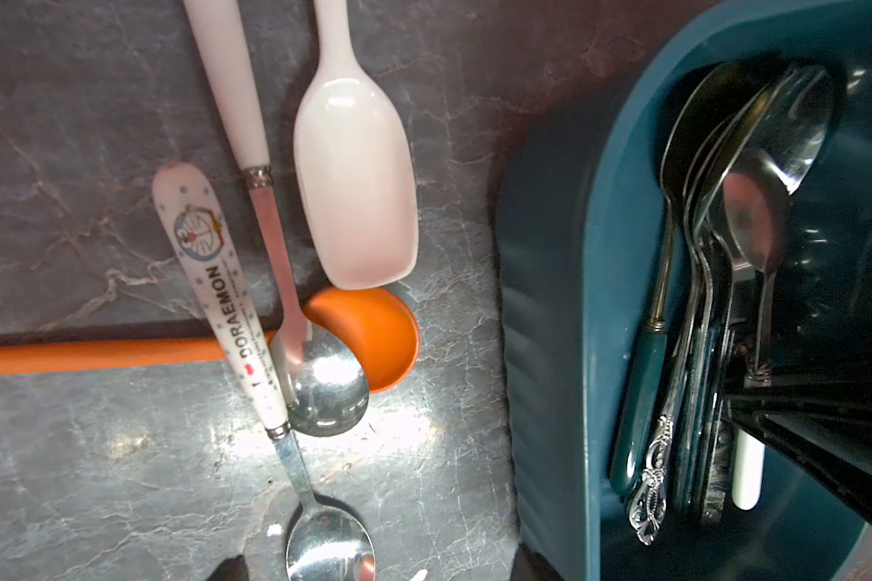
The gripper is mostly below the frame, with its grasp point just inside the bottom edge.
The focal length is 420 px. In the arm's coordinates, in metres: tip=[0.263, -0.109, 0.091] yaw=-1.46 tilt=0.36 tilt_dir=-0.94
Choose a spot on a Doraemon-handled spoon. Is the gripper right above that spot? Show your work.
Doraemon-handled spoon: pixel (217, 292)
Spot straight below the gripper: (325, 426)
Offset right in the picture ≈ -0.032 m
Offset up in the picture ≈ 0.054 m
Picture right, in the arm's axes = (cos(yaw), sin(yaw)) = (cos(-1.46), sin(-1.46)) = (0.111, -0.994)
Picture up, in the arm's axes = (-sin(yaw), cos(yaw)) = (0.994, 0.111)
Move = offset right × picture right + offset up × picture up = -0.032 × (0.111, -0.994) + 0.054 × (0.994, 0.111) = (0.050, 0.038) m
Target = tip + move = (0.263, -0.109) + (0.050, 0.038) = (0.313, -0.071) m
Length of the move = √(0.050² + 0.038²) = 0.063 m
Lined up (within 0.02 m)? 0.063 ≥ 0.02, so no
